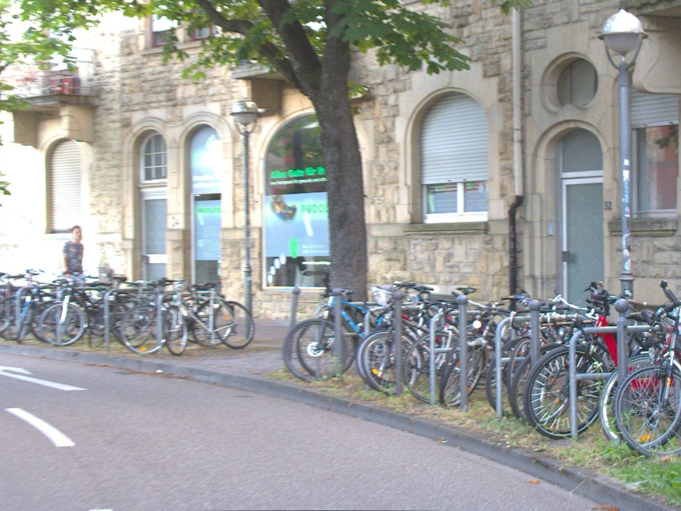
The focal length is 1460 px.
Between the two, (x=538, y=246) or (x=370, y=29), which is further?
(x=538, y=246)

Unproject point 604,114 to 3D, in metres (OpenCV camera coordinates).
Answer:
(3.56, -1.89, 19.76)

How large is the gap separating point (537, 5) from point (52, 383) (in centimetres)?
884

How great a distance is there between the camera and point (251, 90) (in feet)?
89.5

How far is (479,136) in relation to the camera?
22.4m

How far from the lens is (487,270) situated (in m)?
21.9

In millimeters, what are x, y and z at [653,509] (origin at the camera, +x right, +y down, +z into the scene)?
(1791, 1438, 8368)

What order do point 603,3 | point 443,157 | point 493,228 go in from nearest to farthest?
point 603,3, point 493,228, point 443,157

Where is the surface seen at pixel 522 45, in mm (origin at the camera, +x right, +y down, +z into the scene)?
(2647, -3024, 21206)

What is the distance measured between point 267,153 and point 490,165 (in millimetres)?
5915

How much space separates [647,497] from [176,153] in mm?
21270

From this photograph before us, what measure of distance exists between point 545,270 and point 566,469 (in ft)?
36.9

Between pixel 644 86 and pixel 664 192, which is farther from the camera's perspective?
pixel 664 192

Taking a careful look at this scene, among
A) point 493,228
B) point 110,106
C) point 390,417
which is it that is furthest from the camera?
point 110,106

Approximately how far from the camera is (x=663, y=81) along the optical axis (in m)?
17.6

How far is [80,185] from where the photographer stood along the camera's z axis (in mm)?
31113

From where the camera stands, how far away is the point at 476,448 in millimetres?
11371

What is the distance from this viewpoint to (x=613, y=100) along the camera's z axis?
1961 cm

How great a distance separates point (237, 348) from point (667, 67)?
23.8 feet

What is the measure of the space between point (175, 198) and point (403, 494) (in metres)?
20.3

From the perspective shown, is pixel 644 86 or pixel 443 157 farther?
pixel 443 157

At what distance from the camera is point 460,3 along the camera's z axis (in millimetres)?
22435

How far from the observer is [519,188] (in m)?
21.4
